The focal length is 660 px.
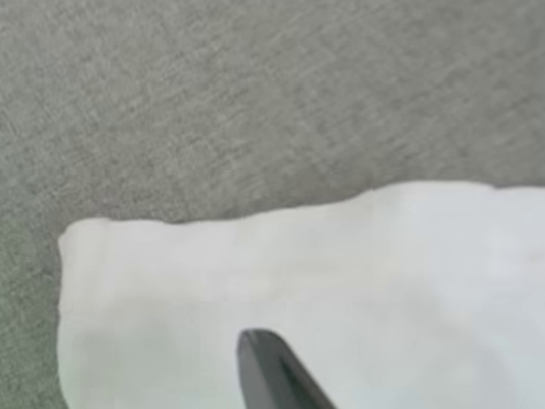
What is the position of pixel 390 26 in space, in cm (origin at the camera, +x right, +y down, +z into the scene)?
(2.9, -4.5, 18.3)

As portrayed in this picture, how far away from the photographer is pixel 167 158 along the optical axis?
16.6 cm

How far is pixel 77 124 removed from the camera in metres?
0.165

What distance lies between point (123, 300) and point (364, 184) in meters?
0.066

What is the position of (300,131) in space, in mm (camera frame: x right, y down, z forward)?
(6, -18, 173)

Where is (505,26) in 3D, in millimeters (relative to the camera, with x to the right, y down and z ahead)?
(57, -45, 188)

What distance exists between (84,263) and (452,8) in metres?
0.114

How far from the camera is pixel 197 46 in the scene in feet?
0.575

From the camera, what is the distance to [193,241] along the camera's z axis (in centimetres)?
15.9

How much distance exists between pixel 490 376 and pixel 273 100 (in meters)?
0.082

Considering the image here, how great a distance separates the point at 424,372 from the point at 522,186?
54 millimetres

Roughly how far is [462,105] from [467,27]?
2.1 cm

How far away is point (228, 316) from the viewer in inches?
6.10

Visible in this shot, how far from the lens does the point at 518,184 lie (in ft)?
0.584

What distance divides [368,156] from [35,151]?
8.3 cm

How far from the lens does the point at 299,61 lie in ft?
0.582

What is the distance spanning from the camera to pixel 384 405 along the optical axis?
0.152m

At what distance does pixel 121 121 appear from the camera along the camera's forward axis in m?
0.167
